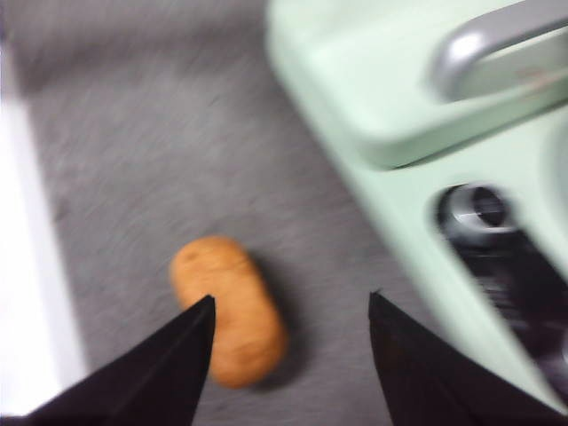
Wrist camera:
> Relative to the lid, is steering to the left a move away from or toward it?
away from
> Viewing this photo the right way up, on which side of the lid does the orange-brown potato appear: left or right?
left
> If the gripper needs to retreat from the orange-brown potato, does it go left or right from the camera's viewpoint?
right
